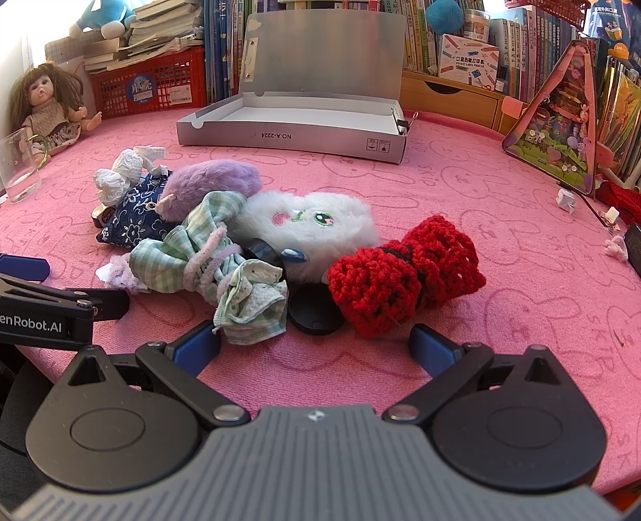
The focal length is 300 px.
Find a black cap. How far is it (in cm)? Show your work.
Pixel: (317, 311)
Edge pixels: (299, 287), (326, 335)
Span in the image = √((326 - 299)² + (335 - 287)²) = 55 px
Physical span ≈ 3.1 cm
Distance from the camera = focal length × physical span / span in the image = 300 × 3.1 / 55 = 16.9 cm
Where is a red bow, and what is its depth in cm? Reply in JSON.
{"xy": [405, 272], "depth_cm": 13.7}
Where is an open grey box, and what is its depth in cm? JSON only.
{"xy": [293, 124], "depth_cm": 31.9}
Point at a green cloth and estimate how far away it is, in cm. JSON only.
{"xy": [212, 256], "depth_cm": 14.3}
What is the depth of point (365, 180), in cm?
29.1
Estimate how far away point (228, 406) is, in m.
0.059
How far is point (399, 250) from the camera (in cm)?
14.9
